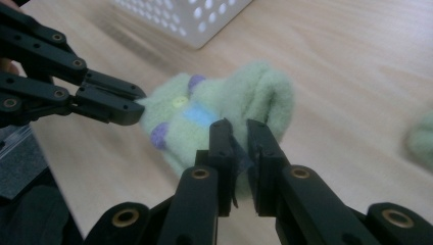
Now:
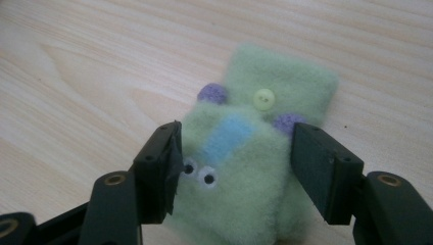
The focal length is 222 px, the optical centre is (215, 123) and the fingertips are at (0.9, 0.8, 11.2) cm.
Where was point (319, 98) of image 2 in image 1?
out of view
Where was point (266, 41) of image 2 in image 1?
out of view
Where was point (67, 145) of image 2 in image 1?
[320, 93]
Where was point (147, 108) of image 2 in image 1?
[399, 79]
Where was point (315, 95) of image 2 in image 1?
out of view
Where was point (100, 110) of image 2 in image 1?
[350, 75]
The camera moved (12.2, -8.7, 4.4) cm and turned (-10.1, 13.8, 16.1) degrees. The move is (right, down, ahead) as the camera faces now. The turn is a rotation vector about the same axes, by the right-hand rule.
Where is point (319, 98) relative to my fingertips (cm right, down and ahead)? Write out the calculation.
In image 1: out of view, so can't triangulate
Depth by eye ~ 12.2 cm
Right of the camera = (x - centre x) * depth / focal length = (319 - 215) * 12.2 / 222 = 5.7 cm
Down from the camera = (y - centre y) * depth / focal length = (98 - 123) * 12.2 / 222 = -1.4 cm
Offset = (right, down, depth) - fingertips = (5.7, -1.4, 12.2) - (0.9, 0.8, 11.2) = (4.8, -2.2, 1.0) cm
Between the fingers? no
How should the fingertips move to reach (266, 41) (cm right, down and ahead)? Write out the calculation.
In image 1: out of view, so can't triangulate
Depth by eye ~ 14.5 cm
Right of the camera = (x - centre x) * depth / focal length = (266 - 215) * 14.5 / 222 = 3.3 cm
Down from the camera = (y - centre y) * depth / focal length = (41 - 123) * 14.5 / 222 = -5.4 cm
Offset = (right, down, depth) - fingertips = (3.3, -5.4, 14.5) - (0.9, 0.8, 11.2) = (2.4, -6.2, 3.3) cm
Between the fingers? no
